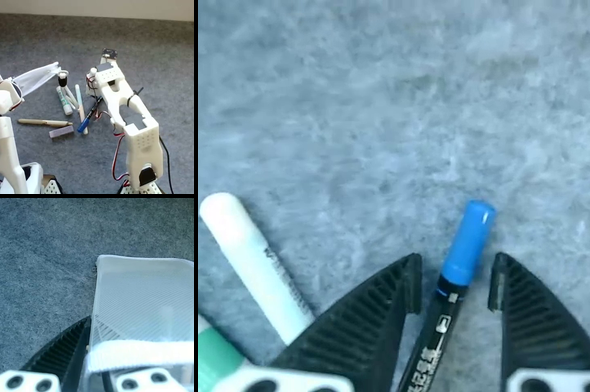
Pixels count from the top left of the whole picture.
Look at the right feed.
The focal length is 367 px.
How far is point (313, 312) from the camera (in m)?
0.132
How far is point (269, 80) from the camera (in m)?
0.107
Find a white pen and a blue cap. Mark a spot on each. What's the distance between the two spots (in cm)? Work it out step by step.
White pen: pixel (250, 261), depth: about 11.6 cm
Blue cap: pixel (467, 237), depth: about 11.2 cm
Difference in the image plane: about 6.8 cm
Depth difference = 11.6 - 11.2 = 0.4 cm
Straight-line distance = sqrt(difference in the image plane^2 + depth difference^2) = sqrt(6.8^2 + 0.4^2) = 6.8 cm
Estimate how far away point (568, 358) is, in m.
0.084
